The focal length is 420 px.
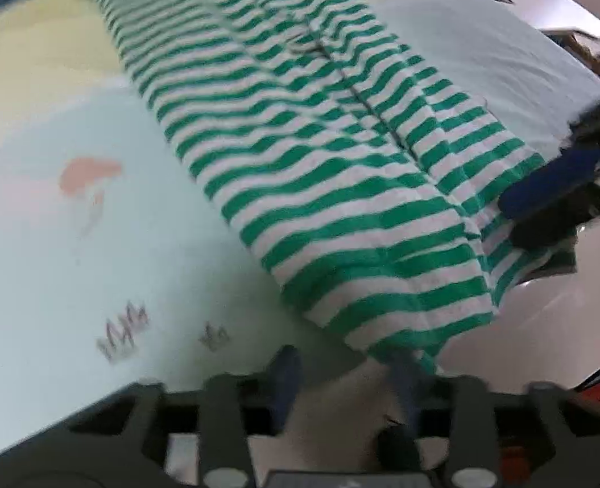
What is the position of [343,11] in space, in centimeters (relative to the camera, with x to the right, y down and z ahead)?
(3.3, -20.7, 33.6)

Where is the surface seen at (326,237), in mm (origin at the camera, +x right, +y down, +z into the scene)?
(13, -3, 213)

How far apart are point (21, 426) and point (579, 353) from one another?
1.400 metres

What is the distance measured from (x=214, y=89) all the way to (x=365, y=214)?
14.5 cm

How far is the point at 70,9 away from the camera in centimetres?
36.7

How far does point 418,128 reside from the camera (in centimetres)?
25.9

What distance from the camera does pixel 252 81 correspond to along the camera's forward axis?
29.0 centimetres

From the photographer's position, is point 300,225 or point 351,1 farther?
point 351,1

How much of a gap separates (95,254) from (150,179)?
0.059m

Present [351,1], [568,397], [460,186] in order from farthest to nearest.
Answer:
[351,1], [460,186], [568,397]

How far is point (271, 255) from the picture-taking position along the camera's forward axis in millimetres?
211

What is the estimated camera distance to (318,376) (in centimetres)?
20.0

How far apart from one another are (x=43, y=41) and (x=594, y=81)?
610mm

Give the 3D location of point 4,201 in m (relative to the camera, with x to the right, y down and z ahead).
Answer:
(-0.198, -0.029, 0.231)

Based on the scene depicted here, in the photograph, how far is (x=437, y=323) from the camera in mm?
205

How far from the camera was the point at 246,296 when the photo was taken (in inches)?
8.57

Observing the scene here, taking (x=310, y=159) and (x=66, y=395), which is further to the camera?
(x=310, y=159)

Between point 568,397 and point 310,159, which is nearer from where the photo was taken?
point 568,397

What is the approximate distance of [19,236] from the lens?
22.0 cm

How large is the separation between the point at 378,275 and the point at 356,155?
0.082 metres

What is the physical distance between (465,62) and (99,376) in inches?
15.27

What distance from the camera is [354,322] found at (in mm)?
198

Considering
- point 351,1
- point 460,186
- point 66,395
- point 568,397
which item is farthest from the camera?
point 351,1
